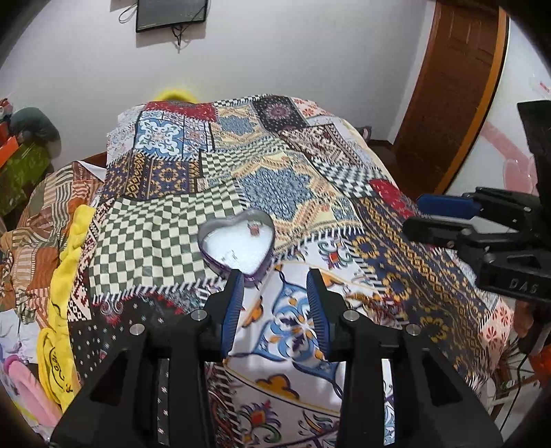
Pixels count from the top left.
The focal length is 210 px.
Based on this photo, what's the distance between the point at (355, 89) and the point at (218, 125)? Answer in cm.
Looks like 142.5 cm.
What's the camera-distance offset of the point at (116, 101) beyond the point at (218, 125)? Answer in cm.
Roughly 27.6 cm.
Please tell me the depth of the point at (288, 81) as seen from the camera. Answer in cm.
About 123.1 cm from the camera.
